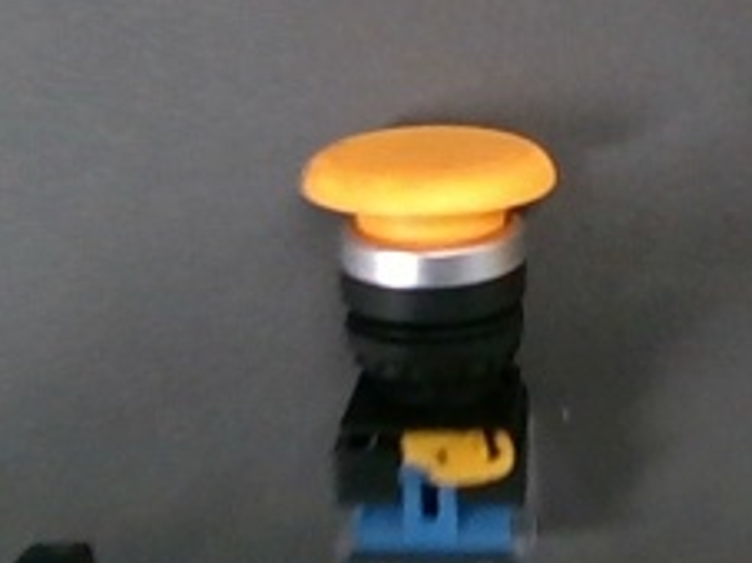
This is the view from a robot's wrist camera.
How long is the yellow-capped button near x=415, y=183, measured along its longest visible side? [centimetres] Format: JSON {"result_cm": 3.8}
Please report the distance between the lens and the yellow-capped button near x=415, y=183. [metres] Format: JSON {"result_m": 0.189}
